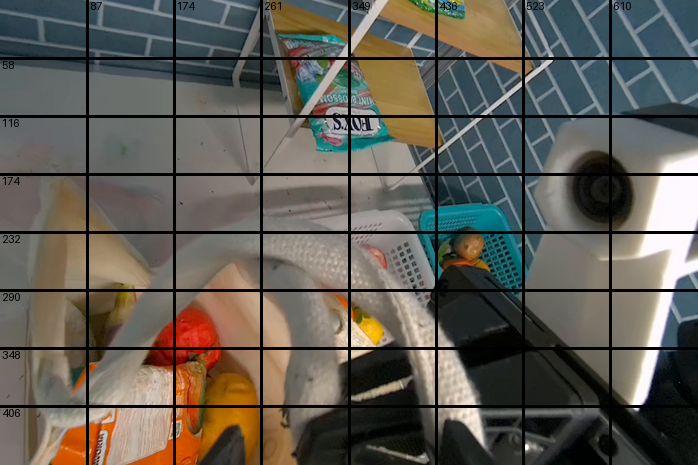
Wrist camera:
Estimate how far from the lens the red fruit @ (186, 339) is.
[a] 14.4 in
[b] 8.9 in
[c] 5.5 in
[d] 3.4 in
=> [a] 14.4 in
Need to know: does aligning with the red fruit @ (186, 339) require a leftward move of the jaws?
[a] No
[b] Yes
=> [b] Yes
